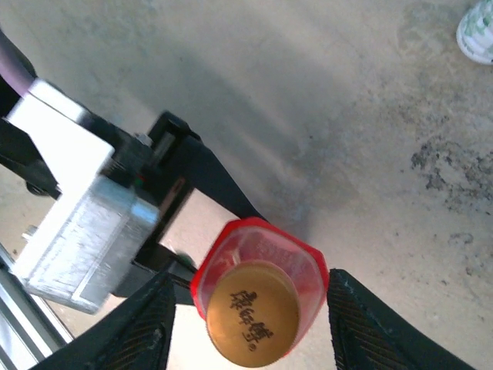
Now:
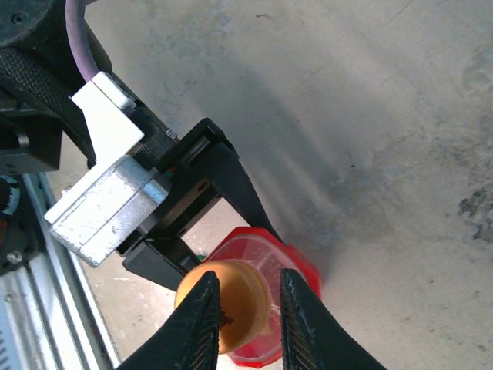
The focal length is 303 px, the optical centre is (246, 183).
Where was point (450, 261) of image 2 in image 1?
[410, 213]
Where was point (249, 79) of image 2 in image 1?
[190, 59]
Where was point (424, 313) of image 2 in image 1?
[394, 264]
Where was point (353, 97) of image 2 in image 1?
[301, 67]
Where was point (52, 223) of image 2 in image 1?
[27, 279]
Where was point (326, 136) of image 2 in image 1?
[281, 110]
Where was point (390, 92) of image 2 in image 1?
[335, 58]
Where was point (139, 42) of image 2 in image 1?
[51, 28]
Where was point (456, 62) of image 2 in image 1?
[390, 22]
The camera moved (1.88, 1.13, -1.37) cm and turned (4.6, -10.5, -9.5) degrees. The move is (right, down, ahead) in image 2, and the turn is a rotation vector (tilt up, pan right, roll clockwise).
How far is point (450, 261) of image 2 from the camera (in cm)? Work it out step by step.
Same point in image 1: (410, 213)
Lens distortion: small
With the camera's turn undone = (410, 213) rotated by (-4.6, 10.5, 9.5) degrees = (483, 279)
Disparity in x = 483 - 450 = 33 px
Pixels from centre = 483 - 246 = 237 px
Depth = (focal length * move right - pixels from centre * move ahead) / disparity = (303 * 1.88 - 237 * (-1.37)) / 33 = (569.64 - (-324.69)) / 33 = 894.33 / 33 = 27.1 cm
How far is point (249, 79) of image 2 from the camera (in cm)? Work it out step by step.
Same point in image 1: (190, 59)
Lens distortion: small
With the camera's turn undone = (190, 59) rotated by (-4.6, 10.5, 9.5) degrees = (265, 85)
Disparity in x = 265 - 249 = 16 px
Pixels from centre = 265 - 246 = 19 px
Depth = (focal length * move right - pixels from centre * move ahead) / disparity = (303 * 1.88 - 19 * (-1.37)) / 16 = (569.64 - (-26.03)) / 16 = 595.67 / 16 = 37.2 cm
